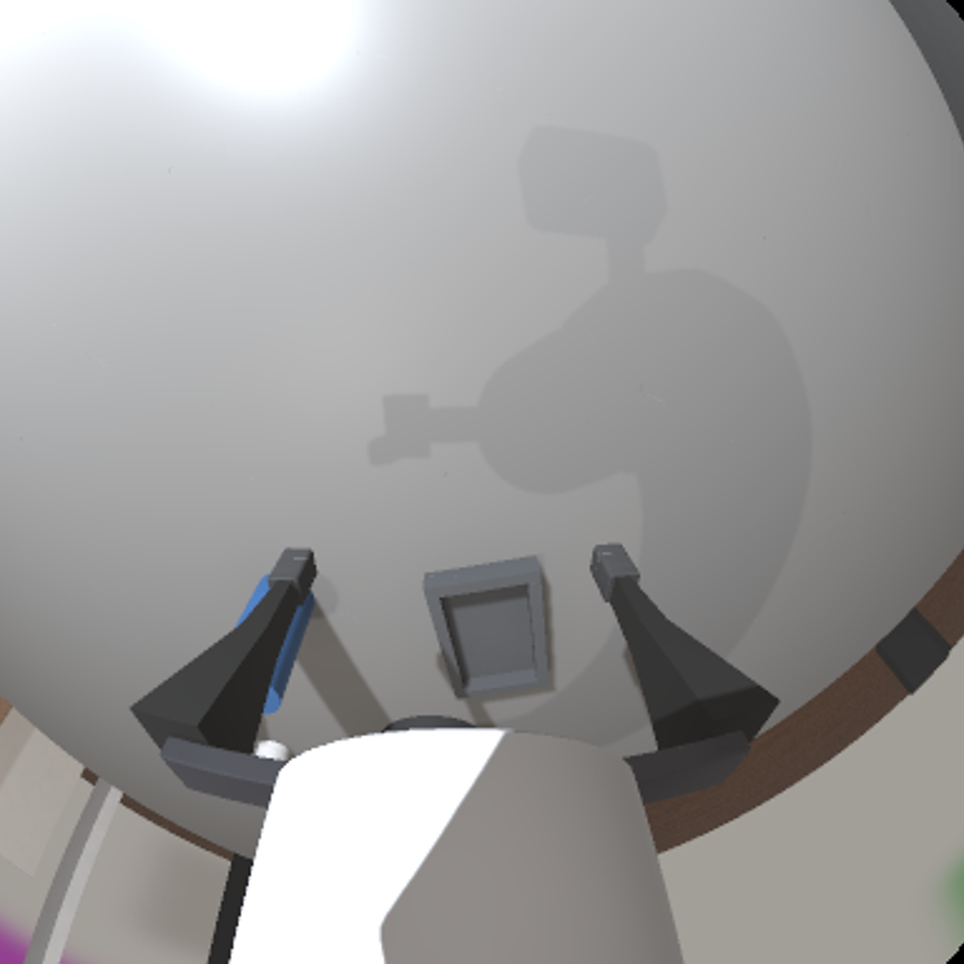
> Along the tool's pointing axis, how far past the tip is the tray at column 490, row 626? Report lengths in centimetres.
7.8 cm
> Measure the sideways offset of the tray at column 490, row 626 from the jaws. Report lengths in centimetres.
2.4 cm to the right
> Compute the lateral displacement of the surface at column 282, row 26 from the center of the fingertips. Report lengths in centimetres.
8.2 cm to the left
> In which direction and by how much should the end effector translate sideways to align with the surface at column 292, row 116? Report lengths in centimetres.
7.3 cm to the left
> Fingertips: closer than 40 cm to the surface at column 548, row 119? Yes or no?
yes
> What is the remaining forward travel for the fingers to reach the surface at column 282, row 26? Report lengths in centimetres.
7.1 cm
